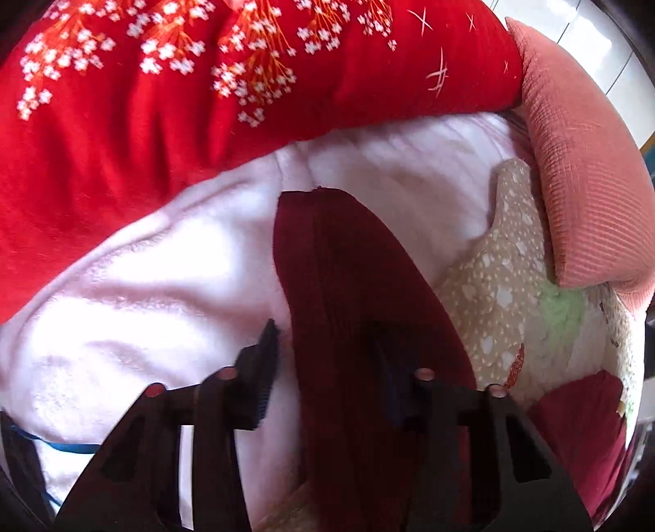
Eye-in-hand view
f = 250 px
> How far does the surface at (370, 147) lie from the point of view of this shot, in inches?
8.0 inches
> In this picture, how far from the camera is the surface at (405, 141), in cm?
21.9 centimeters
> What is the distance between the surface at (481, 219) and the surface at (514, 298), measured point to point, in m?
0.076 meters
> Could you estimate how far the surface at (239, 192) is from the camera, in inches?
6.6 inches
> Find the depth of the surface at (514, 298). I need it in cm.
16.0 centimeters
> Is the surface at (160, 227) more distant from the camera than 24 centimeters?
nope
